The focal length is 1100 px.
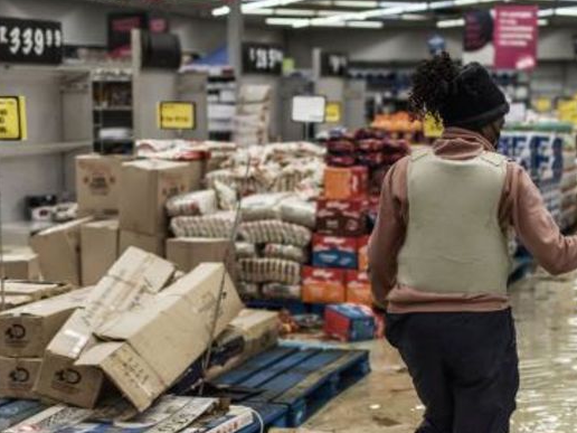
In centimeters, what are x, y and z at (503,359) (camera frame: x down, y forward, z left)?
(41, 312, -62)

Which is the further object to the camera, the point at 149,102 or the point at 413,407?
the point at 149,102

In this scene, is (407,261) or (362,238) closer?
(407,261)

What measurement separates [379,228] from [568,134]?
956 centimetres

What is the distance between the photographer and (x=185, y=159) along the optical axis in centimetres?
867

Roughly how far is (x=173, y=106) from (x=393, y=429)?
6363mm

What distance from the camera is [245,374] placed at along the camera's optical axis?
572 cm

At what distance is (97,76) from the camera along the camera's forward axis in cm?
1367

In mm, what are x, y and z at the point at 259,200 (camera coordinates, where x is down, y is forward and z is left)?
(-113, 8098, 202)

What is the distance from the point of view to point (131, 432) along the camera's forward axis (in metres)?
4.38

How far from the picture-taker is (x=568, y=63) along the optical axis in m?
32.7

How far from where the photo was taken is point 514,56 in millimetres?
15516

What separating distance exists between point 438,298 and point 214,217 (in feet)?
15.9

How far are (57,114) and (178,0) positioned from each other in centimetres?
1312

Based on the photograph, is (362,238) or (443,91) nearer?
(443,91)

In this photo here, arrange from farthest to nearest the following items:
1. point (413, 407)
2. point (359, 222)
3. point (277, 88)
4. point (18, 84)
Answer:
1. point (277, 88)
2. point (18, 84)
3. point (359, 222)
4. point (413, 407)

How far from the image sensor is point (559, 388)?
5885mm

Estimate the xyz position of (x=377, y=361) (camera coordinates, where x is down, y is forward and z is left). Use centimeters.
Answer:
(88, 665, -54)

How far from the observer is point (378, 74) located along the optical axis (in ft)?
103

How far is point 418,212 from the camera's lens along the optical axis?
10.3ft

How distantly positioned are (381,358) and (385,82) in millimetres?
24903

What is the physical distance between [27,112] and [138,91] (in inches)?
56.5

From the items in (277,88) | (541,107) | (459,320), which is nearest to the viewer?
(459,320)
